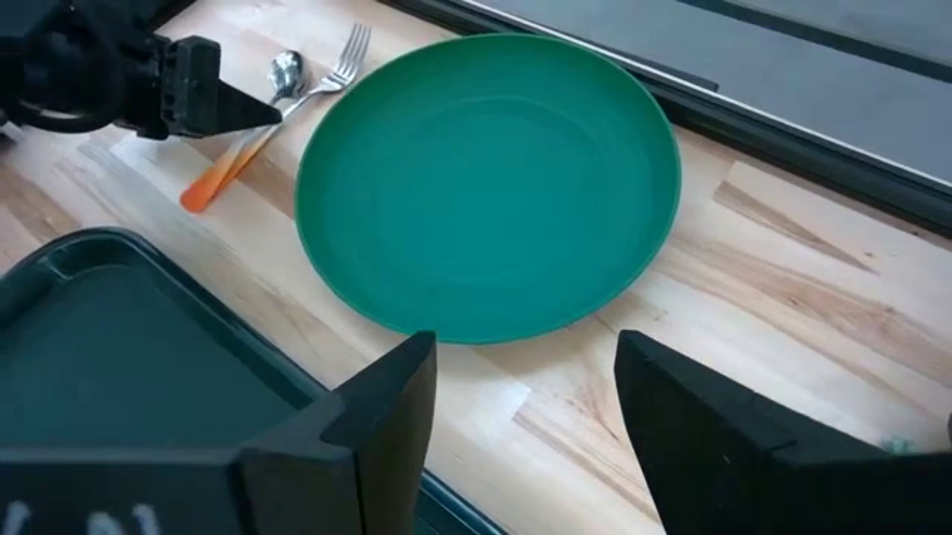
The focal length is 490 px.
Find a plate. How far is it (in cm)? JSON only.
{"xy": [491, 171], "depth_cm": 36.1}
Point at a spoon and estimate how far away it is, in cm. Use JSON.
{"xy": [289, 72], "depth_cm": 44.7}
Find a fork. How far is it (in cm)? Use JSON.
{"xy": [197, 198], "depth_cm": 39.2}
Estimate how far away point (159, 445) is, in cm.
29.5
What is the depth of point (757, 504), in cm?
6.0
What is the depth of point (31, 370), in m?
0.33
